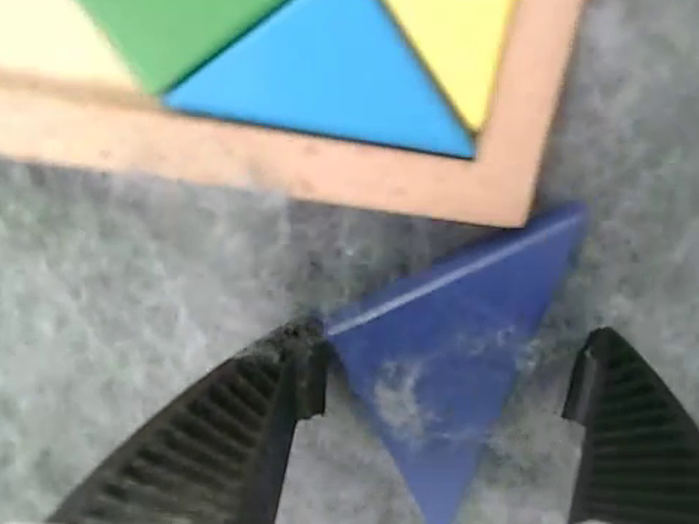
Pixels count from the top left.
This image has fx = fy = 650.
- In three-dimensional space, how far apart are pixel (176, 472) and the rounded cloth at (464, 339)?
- rounded cloth not found
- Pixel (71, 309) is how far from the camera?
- 12.0 centimetres
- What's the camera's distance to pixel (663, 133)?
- 11.0 centimetres
